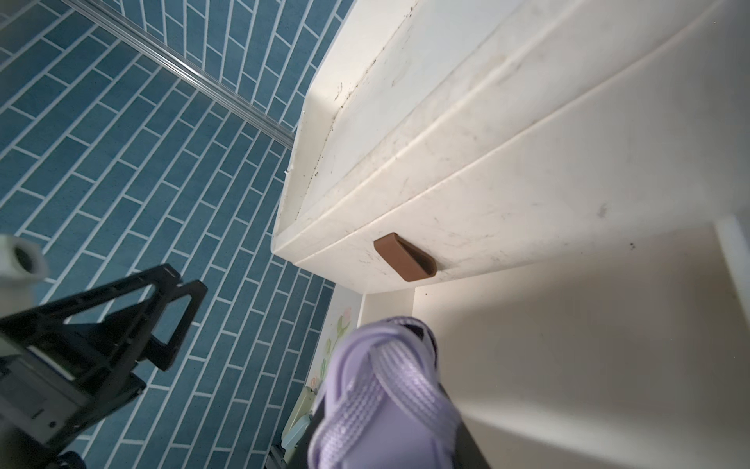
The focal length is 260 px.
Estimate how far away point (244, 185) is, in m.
0.71
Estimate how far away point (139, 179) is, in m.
0.58
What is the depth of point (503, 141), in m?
0.08
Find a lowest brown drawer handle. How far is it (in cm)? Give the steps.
Location: (410, 261)
Endpoints: (385, 235), (427, 278)
Apparent size = sqrt((427 - 385)^2 + (278 - 235)^2) = 60 px
Physical size ≈ 3.5 cm
Distance = focal length * physical size / apparent size = 260 * 3.5 / 60 = 15.2 cm
